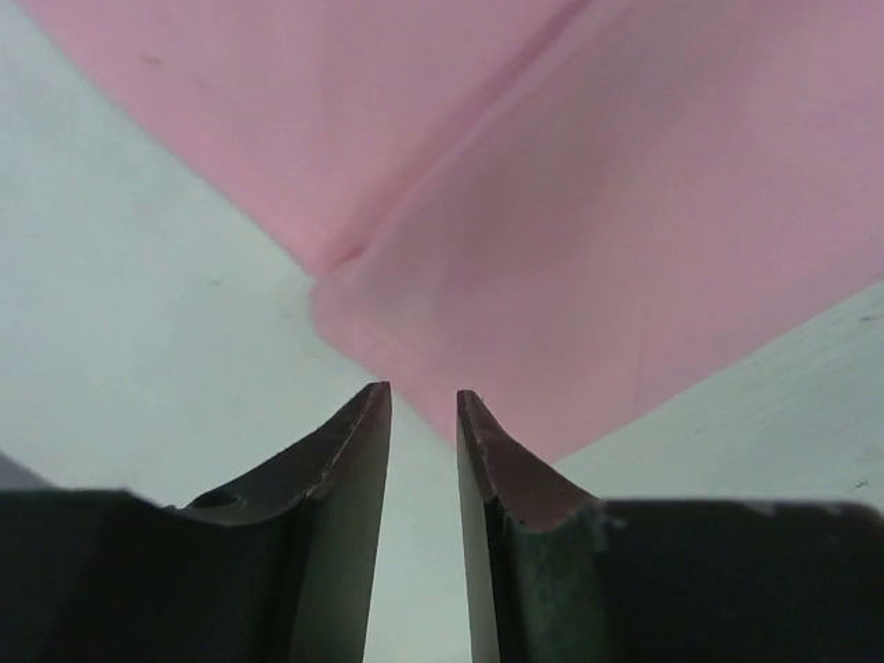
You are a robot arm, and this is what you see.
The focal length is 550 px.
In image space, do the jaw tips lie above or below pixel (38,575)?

Above

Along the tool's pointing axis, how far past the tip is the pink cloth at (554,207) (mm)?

62 millimetres

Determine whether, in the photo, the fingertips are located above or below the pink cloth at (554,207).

Below

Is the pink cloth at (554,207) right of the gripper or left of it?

Right

